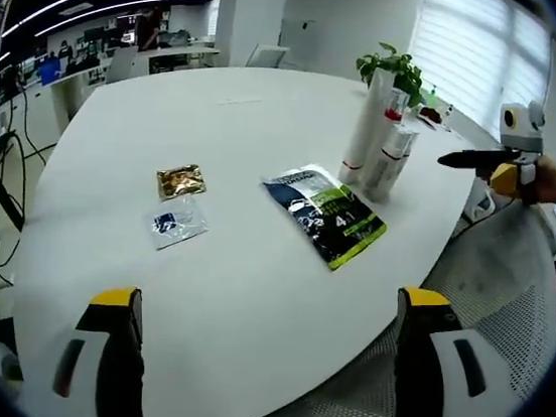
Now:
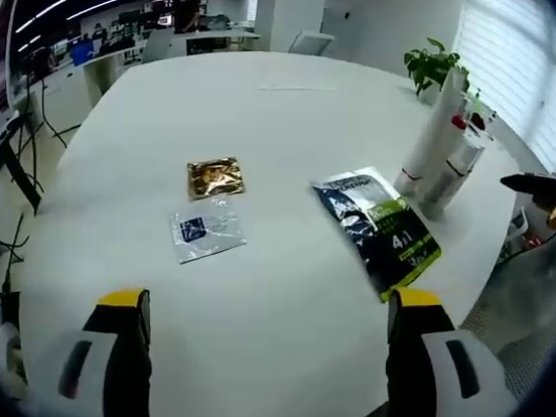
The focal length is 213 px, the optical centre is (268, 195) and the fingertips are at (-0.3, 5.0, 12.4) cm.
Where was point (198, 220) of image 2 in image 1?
[169, 215]
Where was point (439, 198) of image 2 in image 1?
[379, 183]
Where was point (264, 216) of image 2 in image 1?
[223, 208]
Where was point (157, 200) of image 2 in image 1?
[132, 205]
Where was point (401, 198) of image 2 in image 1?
[344, 187]
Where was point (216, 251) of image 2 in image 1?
[185, 238]
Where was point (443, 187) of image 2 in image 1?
[381, 172]
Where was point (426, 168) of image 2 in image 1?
[365, 158]
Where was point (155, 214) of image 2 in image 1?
[132, 216]
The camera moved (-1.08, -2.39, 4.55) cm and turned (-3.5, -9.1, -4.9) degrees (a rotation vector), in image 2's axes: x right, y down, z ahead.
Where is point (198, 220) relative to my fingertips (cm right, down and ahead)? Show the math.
Match in image 1: (169, 215)
Lens distortion: small
Corrected for the turn = (169, 215) rotated by (3.5, 9.1, 4.9) degrees = (207, 195)
Disparity in y = 195 − 220 = -25 px
Pixels from centre = 195 − 195 = 0 px
Depth = (focal length × move down − pixels from centre × move ahead) ÷ disparity = (213 × (-2.39) − 0 × 4.55) ÷ (-25) = (-509.07 − 0) ÷ (-25) = -509.07 ÷ (-25) = 20.4 cm
Right of the camera ≈ -7.0 cm
Down from the camera ≈ 2.5 cm
From the fingertips = (right, down, depth) − fingertips = (-7.0, 2.5, 20.4) − (-0.3, 5.0, 12.4) = (-6.7, -2.5, 8.0) cm
Would closing now pinch that exact spot? no
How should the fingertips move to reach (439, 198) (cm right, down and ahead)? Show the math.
Match in image 1: (379, 183)
Lens distortion: too large to triangulate
Depth ≈ 20.9 cm
Right of the camera ≈ 22.0 cm
Down from the camera ≈ 0.4 cm
From the fingertips = (right, down, depth) − fingertips = (22.0, 0.4, 20.9) − (-0.3, 5.0, 12.4) = (22.3, -4.6, 8.5) cm
Would closing now pinch that exact spot? no
